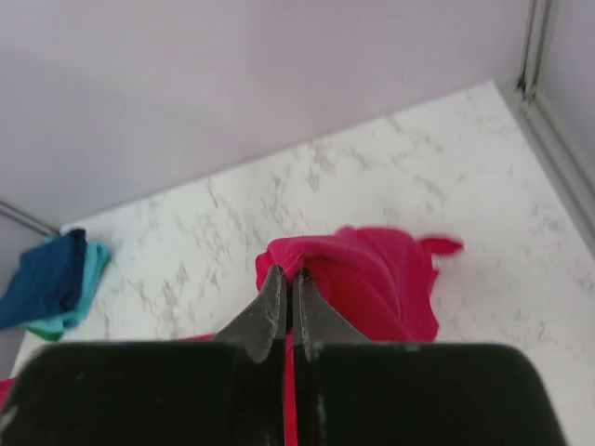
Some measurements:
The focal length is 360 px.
Operator: quick q: the spot at pixel (438,337) farther from cam than the spot at pixel (380,126)? Return a boolean.
Robot: False
Operator: Work out how far the spot at pixel (307,200) is from the camera's viewpoint. Answer in cm.
Robot: 71
Operator: The spot at pixel (47,231) and the spot at pixel (392,150): which of them is farther from the lens?
Robot: spot at pixel (47,231)
Operator: Find the distance between the spot at pixel (513,212) and the camera. Answer in cm.
Robot: 54
Operator: Camera distance of the spot at pixel (419,111)? Answer in cm.
Robot: 71
Operator: how far apart the spot at pixel (307,200) and the spot at pixel (438,337)
Answer in cm.
Robot: 34
Operator: In the actual world, the spot at pixel (392,150) is how far from the spot at pixel (419,111)? Answer in cm.
Robot: 10
